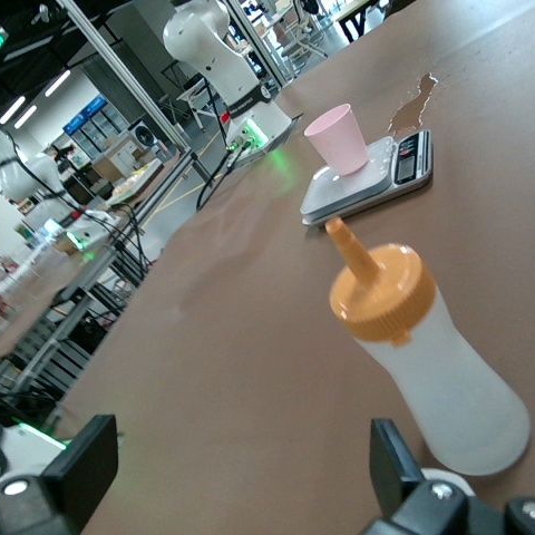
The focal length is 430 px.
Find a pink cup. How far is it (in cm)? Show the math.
Location: (333, 133)
Edge pixels: (318, 152), (360, 131)
Apparent span = sqrt((360 - 318)^2 + (152 - 131)^2) = 47 px
True span ≈ 6.6 cm
Depth = focal length * true span / apparent span = 430 * 6.6 / 47 = 60.4 cm
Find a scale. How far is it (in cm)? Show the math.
Location: (398, 169)
Edge pixels: (303, 201), (431, 151)
Apparent span = sqrt((431 - 303)^2 + (201 - 151)^2) = 137 px
True span ≈ 20.0 cm
Depth = focal length * true span / apparent span = 430 * 20.0 / 137 = 62.8 cm
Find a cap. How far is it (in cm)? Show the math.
Location: (382, 294)
Edge pixels: (351, 332), (386, 245)
Apparent span = sqrt((386 - 351)^2 + (332 - 245)^2) = 94 px
True span ≈ 4.9 cm
Depth = focal length * true span / apparent span = 430 * 4.9 / 94 = 22.4 cm
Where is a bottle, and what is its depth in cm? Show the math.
Location: (472, 420)
Edge pixels: (384, 368), (451, 321)
Apparent span = sqrt((451 - 384)^2 + (368 - 321)^2) = 82 px
True span ≈ 4.5 cm
Depth = focal length * true span / apparent span = 430 * 4.5 / 82 = 23.6 cm
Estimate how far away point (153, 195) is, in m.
1.915
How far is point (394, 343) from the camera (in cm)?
21.7
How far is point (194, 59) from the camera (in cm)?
107.3
